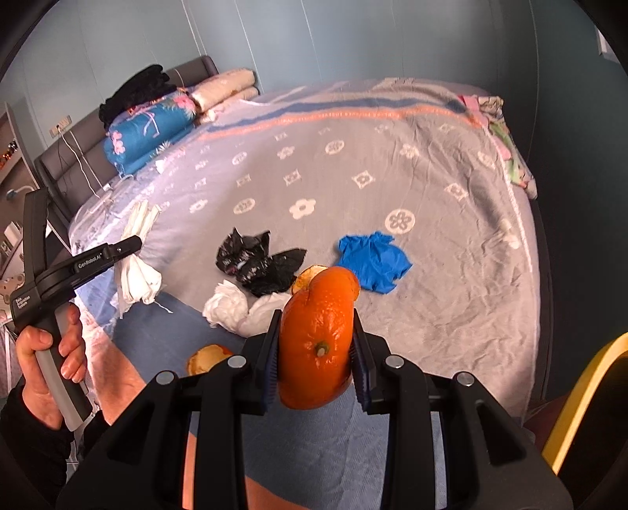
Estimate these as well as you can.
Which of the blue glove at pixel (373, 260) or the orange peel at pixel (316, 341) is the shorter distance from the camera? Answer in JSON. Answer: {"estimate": "orange peel"}
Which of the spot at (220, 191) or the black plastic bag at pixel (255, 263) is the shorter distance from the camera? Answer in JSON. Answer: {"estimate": "black plastic bag at pixel (255, 263)"}
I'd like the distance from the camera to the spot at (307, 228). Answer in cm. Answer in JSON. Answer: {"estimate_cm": 35.6}
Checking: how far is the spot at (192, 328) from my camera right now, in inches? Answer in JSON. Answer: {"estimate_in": 10.7}
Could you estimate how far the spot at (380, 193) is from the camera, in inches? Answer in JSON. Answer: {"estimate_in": 14.4}
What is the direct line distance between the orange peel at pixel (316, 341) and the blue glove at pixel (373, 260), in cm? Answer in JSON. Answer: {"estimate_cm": 17.2}
